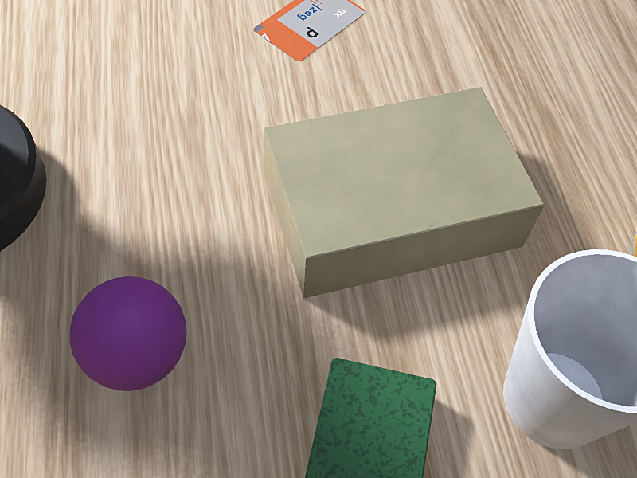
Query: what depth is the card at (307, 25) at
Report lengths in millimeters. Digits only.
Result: 635
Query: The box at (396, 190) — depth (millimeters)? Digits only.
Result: 483
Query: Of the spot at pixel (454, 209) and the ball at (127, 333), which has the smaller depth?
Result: ball at (127, 333)
